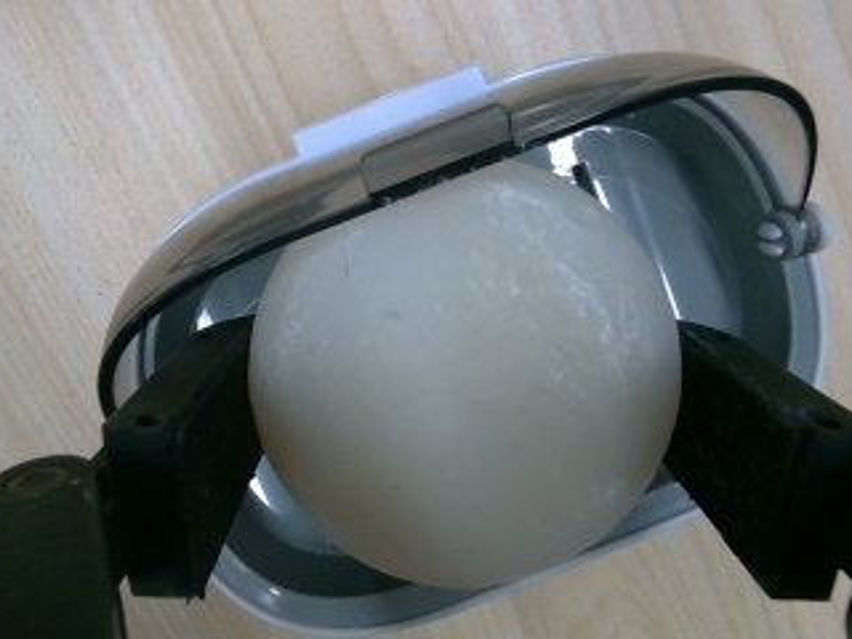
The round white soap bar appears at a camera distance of 0.075 m.
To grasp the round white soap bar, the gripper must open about 0.060 m.
